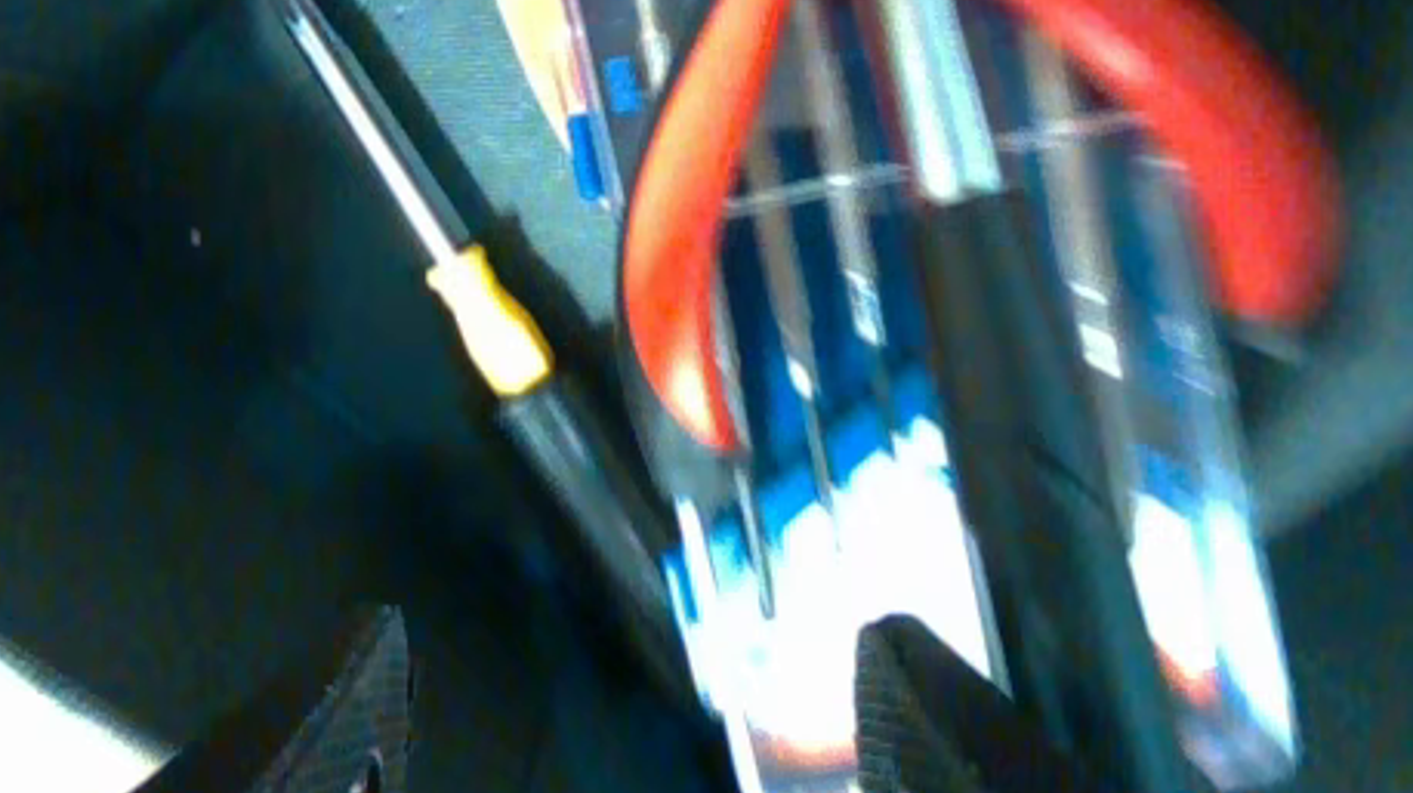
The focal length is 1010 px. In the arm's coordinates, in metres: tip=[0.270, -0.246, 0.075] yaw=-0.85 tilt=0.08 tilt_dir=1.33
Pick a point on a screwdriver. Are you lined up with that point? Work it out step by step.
Screwdriver: pixel (550, 421)
Spot straight below the gripper: (657, 325)
Offset right in the image ≈ -0.016 m
Offset up in the image ≈ -0.012 m
Image right, in the arm's axes = (cos(yaw), sin(yaw)) = (cos(-0.85), sin(-0.85)) = (0.660, -0.751)
Image up, in the arm's axes = (-sin(yaw), cos(yaw)) = (0.751, 0.660)
Move = offset right * image right + offset up * image up = -0.016 * (0.660, -0.751) + (-0.012) * (0.751, 0.660) = (-0.020, 0.004) m
New position = tip + move = (0.270, -0.246) + (-0.020, 0.004) = (0.250, -0.242) m
Distance to move = sqrt((-0.020)^2 + 0.004^2) = 0.02040 m
Lined up (within 0.02 m)? 0.02040 >= 0.02, so no
